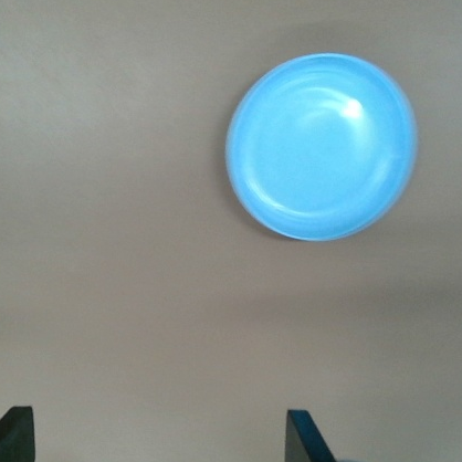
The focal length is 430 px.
**Question:** From the wrist cam's point of view, where is the plate located at (323, 140) relative to the gripper's aim, horizontally and vertically, in cm?
**Answer:** Right: 16.2 centimetres, up: 15.8 centimetres.

**Question:** What's the distance to the plate located at (323, 140) from the camera position, in cm?
**Answer:** 48.1 centimetres.

